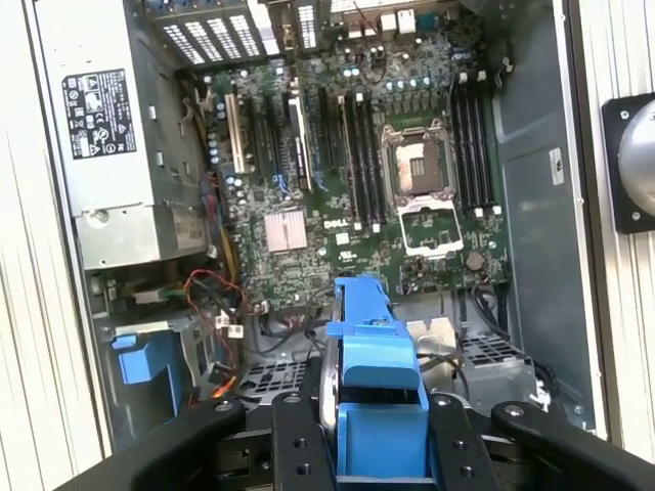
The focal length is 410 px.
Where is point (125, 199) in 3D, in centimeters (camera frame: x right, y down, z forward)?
(-15.8, -4.0, 31.6)

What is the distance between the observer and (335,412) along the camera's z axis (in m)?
0.106

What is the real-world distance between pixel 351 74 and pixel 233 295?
0.277m

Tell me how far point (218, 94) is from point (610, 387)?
0.471m

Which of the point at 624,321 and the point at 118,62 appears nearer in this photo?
the point at 118,62

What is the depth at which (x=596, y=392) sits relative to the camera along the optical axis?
1.061 ft

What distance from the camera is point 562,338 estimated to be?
1.202 feet

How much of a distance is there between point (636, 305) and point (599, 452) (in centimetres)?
51.9

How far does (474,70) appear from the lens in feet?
1.478

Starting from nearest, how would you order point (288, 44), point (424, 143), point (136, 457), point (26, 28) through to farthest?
point (136, 457), point (26, 28), point (288, 44), point (424, 143)

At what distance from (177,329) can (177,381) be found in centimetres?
7.8

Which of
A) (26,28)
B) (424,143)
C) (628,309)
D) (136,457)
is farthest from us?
(628,309)

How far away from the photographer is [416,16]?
43.4cm

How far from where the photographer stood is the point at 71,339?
0.499 metres

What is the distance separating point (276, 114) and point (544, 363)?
0.393m

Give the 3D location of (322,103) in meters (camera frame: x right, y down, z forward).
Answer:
(-0.004, -0.165, 0.454)

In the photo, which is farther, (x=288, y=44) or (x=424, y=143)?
(x=424, y=143)

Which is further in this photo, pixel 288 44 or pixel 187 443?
pixel 288 44

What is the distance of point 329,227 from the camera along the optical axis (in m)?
0.466

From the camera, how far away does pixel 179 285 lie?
1.355 feet

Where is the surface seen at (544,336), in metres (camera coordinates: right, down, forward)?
(0.219, 0.085, 0.405)

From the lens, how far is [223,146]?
45.7cm

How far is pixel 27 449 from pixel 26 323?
0.525ft
